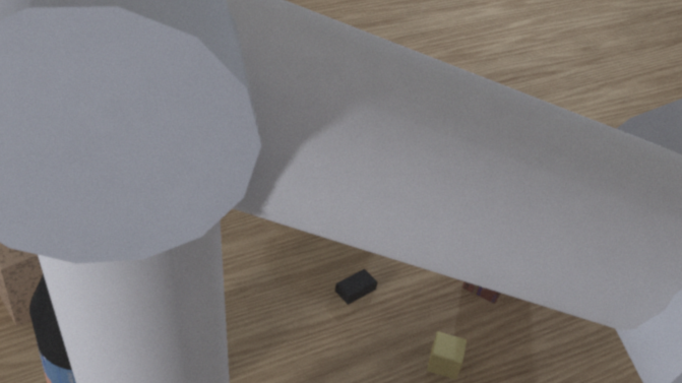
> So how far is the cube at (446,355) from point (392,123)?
Approximately 21.9 inches.
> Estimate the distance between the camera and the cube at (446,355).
Approximately 32.0 inches.
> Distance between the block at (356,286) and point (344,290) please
Approximately 0.6 inches.
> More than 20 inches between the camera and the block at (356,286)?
Yes.
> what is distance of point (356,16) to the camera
Approximately 51.9 inches.
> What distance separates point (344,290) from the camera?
Approximately 34.6 inches.
